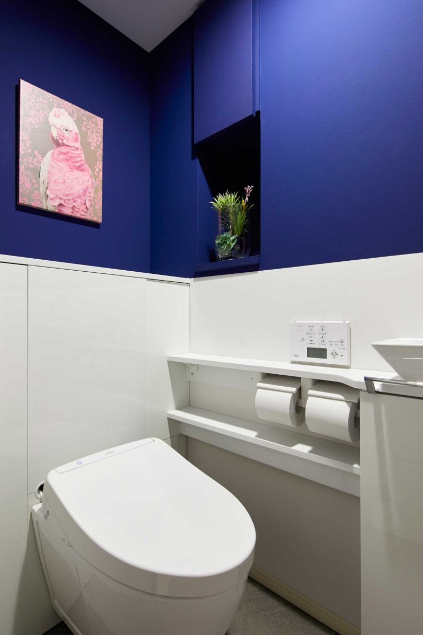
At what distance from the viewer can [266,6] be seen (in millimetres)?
1281

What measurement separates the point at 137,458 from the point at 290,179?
3.69 ft

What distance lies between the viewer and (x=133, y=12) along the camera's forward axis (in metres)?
1.56

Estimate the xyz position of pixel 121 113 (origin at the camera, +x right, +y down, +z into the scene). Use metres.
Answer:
(-0.47, -1.06, 1.66)

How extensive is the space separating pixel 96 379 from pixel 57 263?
42 cm

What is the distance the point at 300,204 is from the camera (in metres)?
1.17

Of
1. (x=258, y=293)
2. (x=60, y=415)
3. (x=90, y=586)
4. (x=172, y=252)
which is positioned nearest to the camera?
(x=90, y=586)

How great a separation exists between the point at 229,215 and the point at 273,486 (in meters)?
1.12

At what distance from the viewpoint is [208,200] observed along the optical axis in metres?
1.58

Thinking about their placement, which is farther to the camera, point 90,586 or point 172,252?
point 172,252

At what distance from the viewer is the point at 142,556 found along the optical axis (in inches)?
25.4

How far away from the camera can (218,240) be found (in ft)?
4.71

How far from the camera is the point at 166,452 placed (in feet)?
3.56

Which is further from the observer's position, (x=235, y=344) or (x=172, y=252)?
(x=172, y=252)

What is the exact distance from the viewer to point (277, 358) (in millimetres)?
1204

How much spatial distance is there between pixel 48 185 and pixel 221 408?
1.20 metres

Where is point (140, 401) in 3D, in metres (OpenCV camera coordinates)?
(-0.29, 0.34, 1.30)

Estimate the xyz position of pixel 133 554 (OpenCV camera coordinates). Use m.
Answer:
(-0.16, 0.48, 0.65)

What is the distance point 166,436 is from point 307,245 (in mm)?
987

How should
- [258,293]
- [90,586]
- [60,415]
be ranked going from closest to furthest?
[90,586]
[60,415]
[258,293]

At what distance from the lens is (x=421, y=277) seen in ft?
2.93

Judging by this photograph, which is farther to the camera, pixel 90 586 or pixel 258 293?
pixel 258 293

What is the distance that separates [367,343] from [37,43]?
176cm
